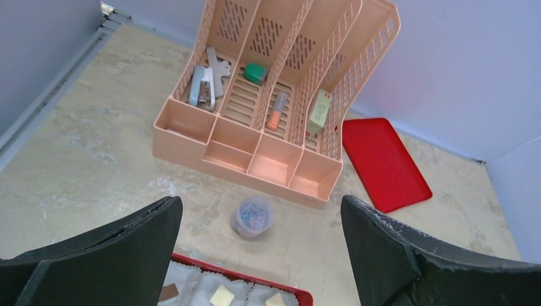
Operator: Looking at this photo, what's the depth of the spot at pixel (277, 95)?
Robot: about 0.662 meters
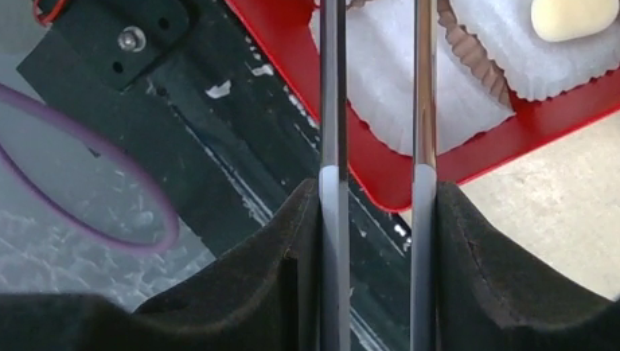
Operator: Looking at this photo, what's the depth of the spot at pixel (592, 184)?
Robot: about 0.265 meters
